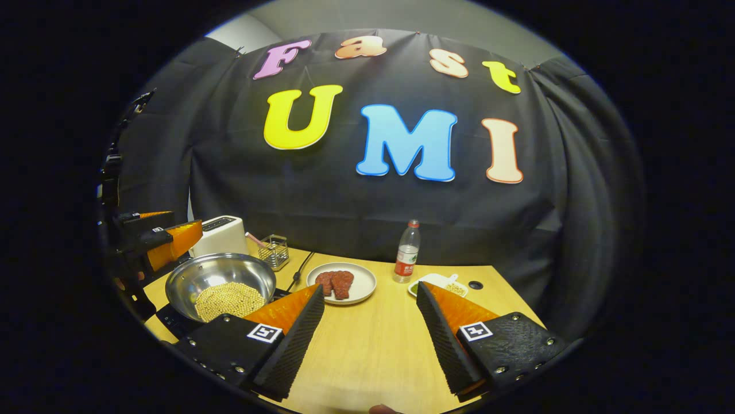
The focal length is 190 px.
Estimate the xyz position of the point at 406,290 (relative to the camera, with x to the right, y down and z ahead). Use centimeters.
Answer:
(11.4, 26.7, 49.8)

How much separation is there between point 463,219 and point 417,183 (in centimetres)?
22.6

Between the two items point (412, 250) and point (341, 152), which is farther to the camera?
point (341, 152)

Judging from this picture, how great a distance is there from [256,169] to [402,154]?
580 millimetres

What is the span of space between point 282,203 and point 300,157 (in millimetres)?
215

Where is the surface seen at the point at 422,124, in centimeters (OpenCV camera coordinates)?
(19.1, -35.4, 57.1)

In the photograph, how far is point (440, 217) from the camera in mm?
618

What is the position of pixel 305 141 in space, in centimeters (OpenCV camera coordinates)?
(-23.6, -29.3, 60.7)

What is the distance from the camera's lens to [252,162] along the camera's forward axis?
2.080ft

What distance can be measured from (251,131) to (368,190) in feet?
1.949

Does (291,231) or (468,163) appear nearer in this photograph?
(468,163)

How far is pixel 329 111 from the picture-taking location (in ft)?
1.920

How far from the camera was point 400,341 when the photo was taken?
30.0 cm

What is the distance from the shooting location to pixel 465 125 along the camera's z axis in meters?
0.548

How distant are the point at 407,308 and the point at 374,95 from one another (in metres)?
0.809

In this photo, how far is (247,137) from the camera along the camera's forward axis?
60.8 cm

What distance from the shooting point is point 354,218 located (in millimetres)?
660

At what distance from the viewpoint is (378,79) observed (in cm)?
55.2

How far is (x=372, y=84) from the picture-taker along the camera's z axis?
0.559 m

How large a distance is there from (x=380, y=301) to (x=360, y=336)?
14.5 centimetres

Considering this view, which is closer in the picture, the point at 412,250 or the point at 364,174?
the point at 412,250
